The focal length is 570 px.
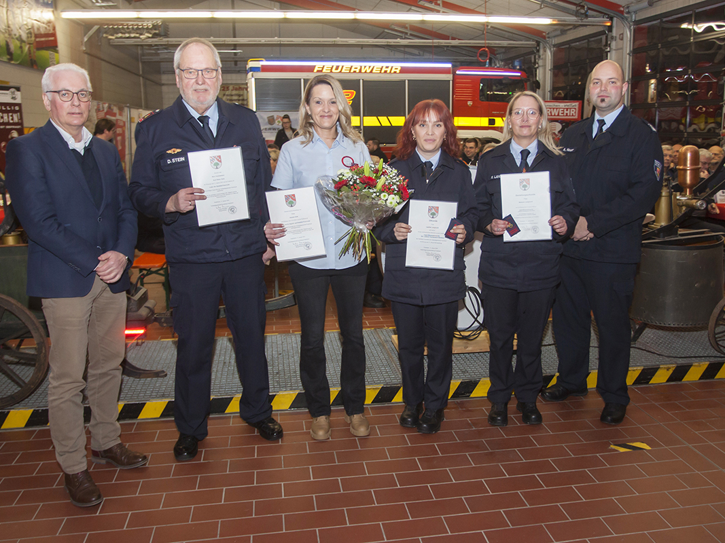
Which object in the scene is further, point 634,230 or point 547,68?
point 547,68

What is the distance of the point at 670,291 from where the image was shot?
13.8 ft

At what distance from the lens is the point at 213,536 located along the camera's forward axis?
254 centimetres

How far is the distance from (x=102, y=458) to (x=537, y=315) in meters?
2.59

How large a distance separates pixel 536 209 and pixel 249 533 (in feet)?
7.31

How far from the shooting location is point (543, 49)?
1903cm

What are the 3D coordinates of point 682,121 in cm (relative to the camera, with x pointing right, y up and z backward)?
(727, 340, -1278)

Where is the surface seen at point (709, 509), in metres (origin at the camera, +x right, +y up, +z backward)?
(1.64, -1.12, -2.65)

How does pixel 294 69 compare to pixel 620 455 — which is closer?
pixel 620 455

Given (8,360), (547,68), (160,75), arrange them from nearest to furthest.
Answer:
(8,360) < (547,68) < (160,75)

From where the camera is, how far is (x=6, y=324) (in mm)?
3903

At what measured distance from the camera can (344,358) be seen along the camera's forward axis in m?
3.38

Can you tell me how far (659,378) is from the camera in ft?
13.7

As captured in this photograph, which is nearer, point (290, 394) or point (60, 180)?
point (60, 180)

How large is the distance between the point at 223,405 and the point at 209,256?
4.05 ft

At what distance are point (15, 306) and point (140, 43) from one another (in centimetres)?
1599

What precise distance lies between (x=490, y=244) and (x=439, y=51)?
73.6ft

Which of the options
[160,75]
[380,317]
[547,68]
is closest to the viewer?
[380,317]

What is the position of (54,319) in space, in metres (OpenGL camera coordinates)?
(-1.46, -0.23, -2.77)

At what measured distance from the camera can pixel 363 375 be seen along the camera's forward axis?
11.2ft

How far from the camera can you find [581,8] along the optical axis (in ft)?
47.8

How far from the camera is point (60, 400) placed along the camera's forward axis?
9.13 feet

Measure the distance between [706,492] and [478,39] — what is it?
20.8 metres
